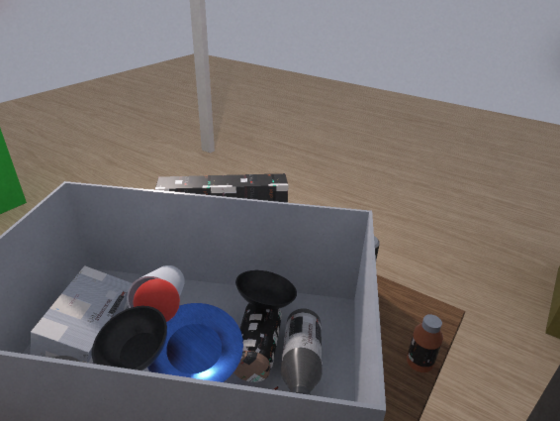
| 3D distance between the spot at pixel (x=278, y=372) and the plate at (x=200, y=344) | 14.6 centimetres |
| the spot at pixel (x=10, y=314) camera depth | 71.9 centimetres |
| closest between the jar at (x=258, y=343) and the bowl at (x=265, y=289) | the jar |
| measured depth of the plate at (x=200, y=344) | 70.3 centimetres |
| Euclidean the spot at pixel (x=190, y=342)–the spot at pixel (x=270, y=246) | 24.5 centimetres |
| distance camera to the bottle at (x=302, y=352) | 65.6 centimetres |
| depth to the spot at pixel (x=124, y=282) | 82.2 centimetres |
